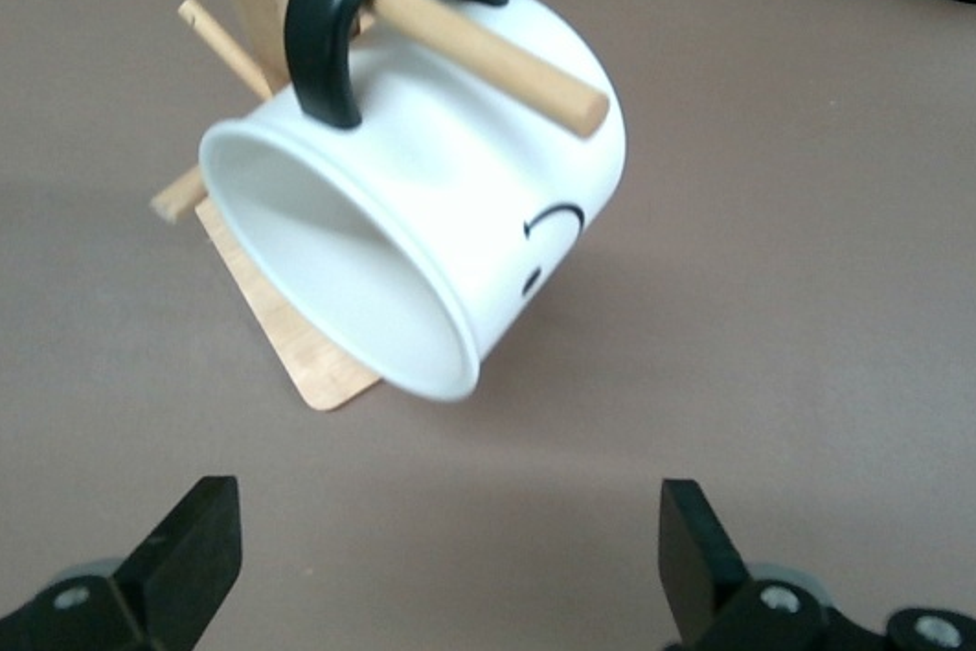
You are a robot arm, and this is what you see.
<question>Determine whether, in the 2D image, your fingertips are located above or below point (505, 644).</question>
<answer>above</answer>
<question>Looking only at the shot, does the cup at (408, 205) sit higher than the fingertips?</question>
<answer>yes</answer>
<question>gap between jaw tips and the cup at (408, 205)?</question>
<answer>7.3 cm</answer>
